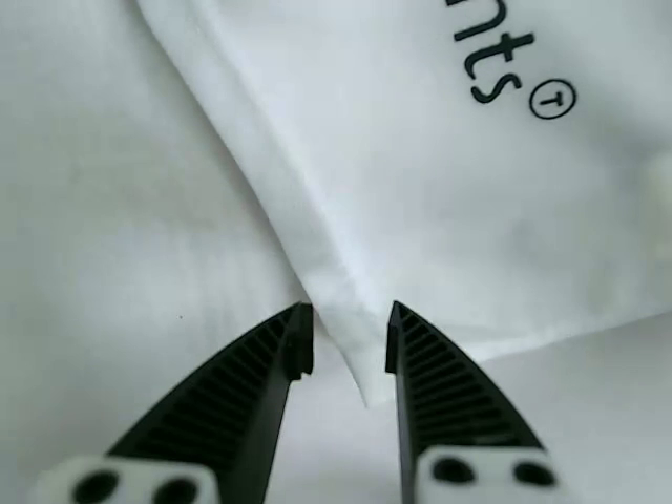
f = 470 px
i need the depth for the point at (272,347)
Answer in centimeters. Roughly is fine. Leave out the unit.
12
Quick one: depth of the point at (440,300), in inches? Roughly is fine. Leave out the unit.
7
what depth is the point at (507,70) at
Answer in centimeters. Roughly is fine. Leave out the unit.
15
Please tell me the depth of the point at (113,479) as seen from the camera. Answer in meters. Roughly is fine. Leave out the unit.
0.07
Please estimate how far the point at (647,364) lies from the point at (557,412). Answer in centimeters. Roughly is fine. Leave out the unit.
4
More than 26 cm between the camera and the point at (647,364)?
no
